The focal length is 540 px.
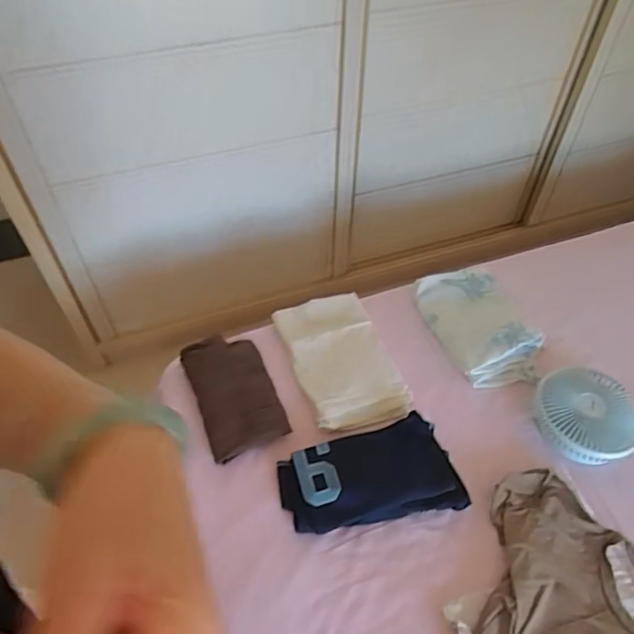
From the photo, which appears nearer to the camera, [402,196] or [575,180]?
[402,196]

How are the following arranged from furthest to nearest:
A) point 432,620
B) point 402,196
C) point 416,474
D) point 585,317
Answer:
point 402,196
point 585,317
point 416,474
point 432,620

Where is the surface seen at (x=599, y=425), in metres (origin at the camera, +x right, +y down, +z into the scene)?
(0.495, 0.189, 0.943)

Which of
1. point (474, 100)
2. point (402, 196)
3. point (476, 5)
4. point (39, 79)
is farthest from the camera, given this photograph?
point (402, 196)

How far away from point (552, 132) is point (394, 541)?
54.41 inches

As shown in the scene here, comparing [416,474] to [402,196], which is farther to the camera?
[402,196]

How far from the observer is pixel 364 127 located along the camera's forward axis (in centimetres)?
143.5

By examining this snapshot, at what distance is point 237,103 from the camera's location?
120.3cm

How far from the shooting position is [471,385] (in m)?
1.048

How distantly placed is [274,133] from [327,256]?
493 millimetres

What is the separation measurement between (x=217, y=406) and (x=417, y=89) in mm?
983

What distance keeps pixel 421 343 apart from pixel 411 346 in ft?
0.075

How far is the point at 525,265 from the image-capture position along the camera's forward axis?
49.90 inches

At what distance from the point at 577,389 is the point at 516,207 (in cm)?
100.8

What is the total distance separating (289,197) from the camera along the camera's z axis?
146.7 cm

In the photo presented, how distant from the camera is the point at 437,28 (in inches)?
50.89

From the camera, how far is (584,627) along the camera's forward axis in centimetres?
78.0

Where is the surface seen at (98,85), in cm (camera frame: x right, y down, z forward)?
(-43.8, -46.3, 107.7)

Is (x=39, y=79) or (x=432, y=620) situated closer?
(x=432, y=620)

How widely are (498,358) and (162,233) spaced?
32.97 inches

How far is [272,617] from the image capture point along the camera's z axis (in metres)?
0.782

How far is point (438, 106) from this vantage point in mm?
1462

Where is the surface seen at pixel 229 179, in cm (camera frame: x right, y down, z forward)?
(-21.7, -34.1, 133.7)
